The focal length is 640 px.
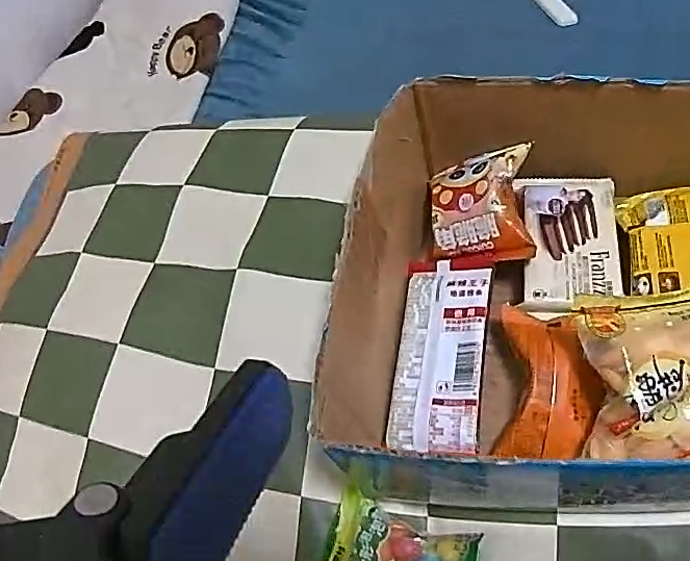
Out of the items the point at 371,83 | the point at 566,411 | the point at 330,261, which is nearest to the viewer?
the point at 566,411

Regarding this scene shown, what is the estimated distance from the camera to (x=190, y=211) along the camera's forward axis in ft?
1.643

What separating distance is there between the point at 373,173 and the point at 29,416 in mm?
316

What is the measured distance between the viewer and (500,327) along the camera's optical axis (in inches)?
15.21

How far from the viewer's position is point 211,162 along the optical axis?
1.729ft

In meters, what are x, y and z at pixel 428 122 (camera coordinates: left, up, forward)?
(-0.054, 0.104, 0.410)

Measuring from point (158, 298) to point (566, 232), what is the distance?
0.293m

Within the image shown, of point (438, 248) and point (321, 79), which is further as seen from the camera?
point (321, 79)

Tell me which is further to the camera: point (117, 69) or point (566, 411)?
point (117, 69)

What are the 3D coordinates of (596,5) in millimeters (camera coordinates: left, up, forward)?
(-481, 540, 1097)

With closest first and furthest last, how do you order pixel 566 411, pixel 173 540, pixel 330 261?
pixel 173 540, pixel 566 411, pixel 330 261

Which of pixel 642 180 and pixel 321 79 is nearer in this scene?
pixel 642 180

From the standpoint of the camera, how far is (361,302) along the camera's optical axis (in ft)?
1.141

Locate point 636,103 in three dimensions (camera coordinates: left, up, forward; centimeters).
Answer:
(-18.1, 11.0, 35.9)

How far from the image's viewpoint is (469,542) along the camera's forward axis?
1.105 feet

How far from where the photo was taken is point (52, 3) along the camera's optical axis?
3.737 ft

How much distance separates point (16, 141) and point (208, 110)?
1.204 feet

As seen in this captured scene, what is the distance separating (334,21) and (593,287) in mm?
1004

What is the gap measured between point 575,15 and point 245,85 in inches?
25.55

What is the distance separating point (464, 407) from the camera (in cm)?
35.4

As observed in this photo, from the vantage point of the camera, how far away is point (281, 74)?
1140 millimetres

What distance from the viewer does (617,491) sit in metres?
0.285

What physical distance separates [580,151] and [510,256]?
0.092 metres
